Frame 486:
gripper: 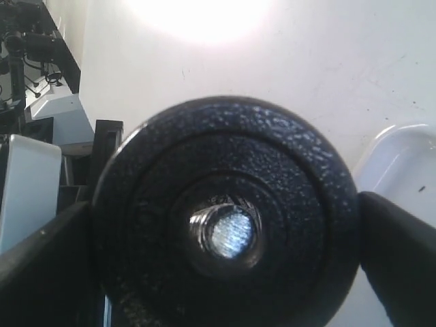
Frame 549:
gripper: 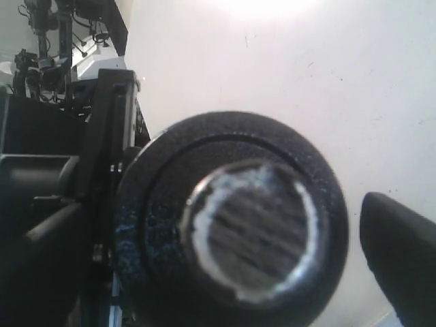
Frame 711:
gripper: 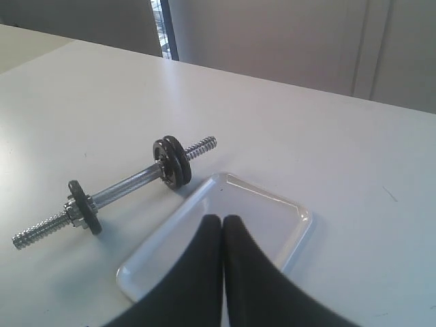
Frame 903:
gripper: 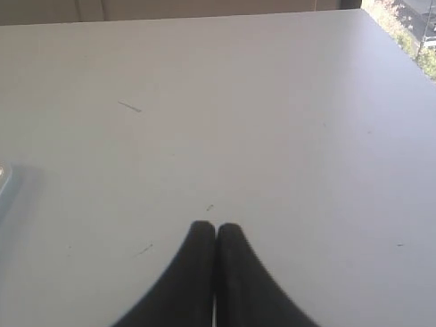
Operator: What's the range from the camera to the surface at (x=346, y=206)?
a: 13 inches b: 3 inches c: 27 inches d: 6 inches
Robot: a: 13 inches
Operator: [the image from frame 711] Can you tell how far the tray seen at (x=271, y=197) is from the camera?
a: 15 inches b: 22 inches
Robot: b: 22 inches
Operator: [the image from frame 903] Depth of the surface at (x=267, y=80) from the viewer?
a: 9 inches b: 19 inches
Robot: b: 19 inches
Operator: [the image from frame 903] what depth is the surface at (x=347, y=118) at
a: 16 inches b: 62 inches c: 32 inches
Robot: a: 16 inches
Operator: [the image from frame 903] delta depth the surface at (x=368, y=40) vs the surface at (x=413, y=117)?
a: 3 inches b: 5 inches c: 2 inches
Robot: b: 5 inches
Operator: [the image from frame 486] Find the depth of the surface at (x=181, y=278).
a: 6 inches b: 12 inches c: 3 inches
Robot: c: 3 inches
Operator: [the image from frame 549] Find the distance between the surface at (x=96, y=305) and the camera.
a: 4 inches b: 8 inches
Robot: a: 4 inches
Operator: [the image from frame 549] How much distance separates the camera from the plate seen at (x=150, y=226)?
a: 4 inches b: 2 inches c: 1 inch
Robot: a: 4 inches
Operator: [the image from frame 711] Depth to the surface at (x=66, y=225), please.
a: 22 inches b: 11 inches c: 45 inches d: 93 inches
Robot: a: 22 inches
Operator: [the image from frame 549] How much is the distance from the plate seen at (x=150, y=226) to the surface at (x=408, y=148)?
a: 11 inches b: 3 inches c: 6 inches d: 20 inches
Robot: c: 6 inches
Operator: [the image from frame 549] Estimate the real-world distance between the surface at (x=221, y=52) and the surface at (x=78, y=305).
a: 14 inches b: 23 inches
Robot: a: 14 inches
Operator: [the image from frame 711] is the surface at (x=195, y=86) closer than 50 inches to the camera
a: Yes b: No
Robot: a: Yes
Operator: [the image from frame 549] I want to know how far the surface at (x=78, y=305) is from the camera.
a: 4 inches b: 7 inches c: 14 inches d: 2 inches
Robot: a: 4 inches
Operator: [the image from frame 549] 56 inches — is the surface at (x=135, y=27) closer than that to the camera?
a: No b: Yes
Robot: b: Yes
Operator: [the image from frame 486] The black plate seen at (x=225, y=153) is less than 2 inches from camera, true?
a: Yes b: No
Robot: b: No
